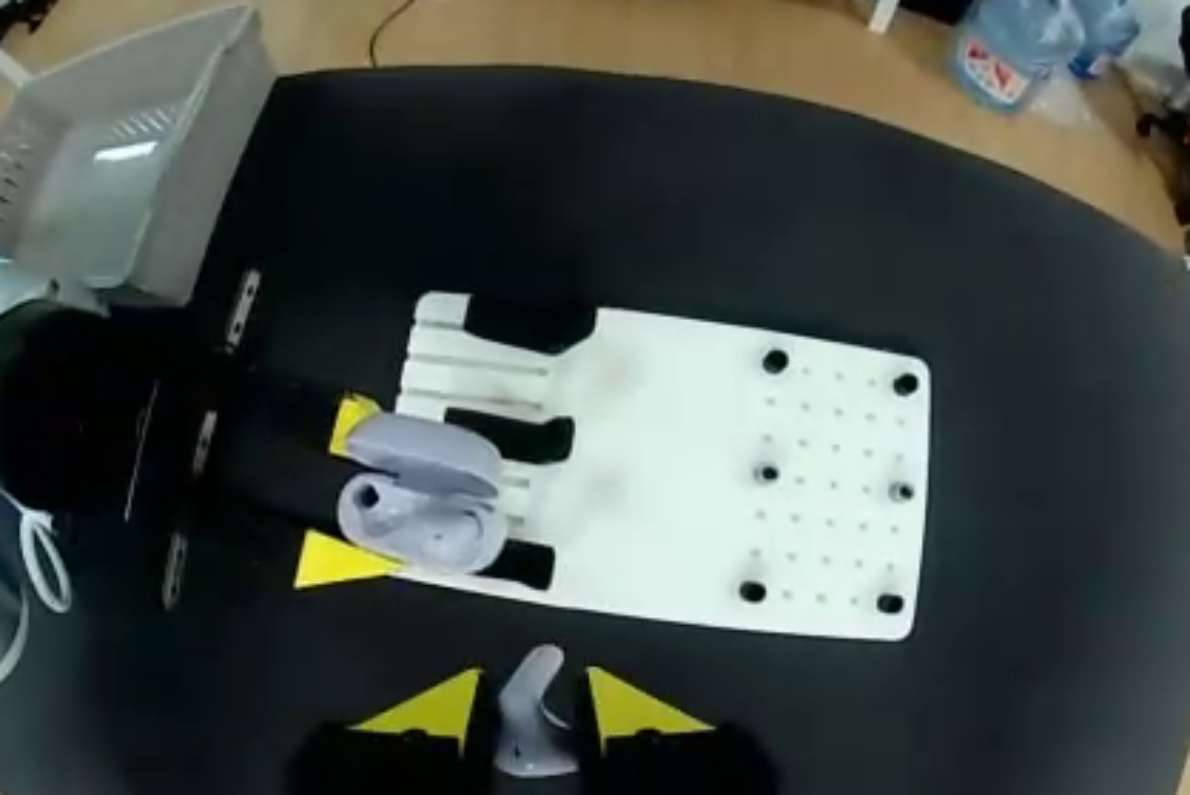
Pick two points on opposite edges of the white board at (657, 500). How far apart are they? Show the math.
True span ≈ 15.7 cm
Endpoints: (643, 618), (680, 321)
Span in the image = √((680 − 643)² + (618 − 321)²) = 299 px
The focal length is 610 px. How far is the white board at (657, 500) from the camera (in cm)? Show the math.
Depth = focal length × true span ÷ span in the image = 610 × 15.7 ÷ 299 = 32.0 cm
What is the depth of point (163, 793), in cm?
30.7
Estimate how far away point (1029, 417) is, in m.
0.292
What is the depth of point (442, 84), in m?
0.362
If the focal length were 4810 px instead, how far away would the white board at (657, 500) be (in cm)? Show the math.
Depth = focal length × true span ÷ span in the image = 4810 × 15.7 ÷ 299 = 252.6 cm
